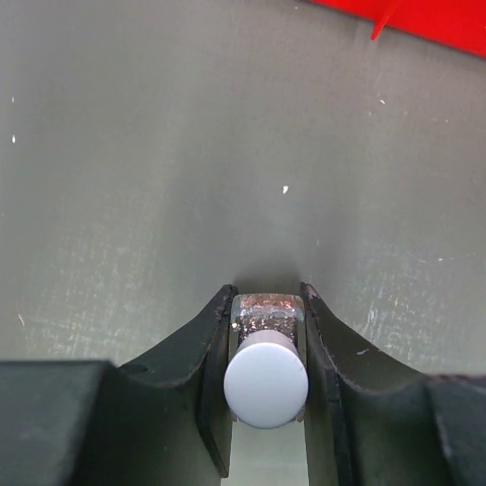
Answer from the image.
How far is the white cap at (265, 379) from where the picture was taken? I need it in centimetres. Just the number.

8.6

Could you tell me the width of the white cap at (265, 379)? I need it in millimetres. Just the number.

19

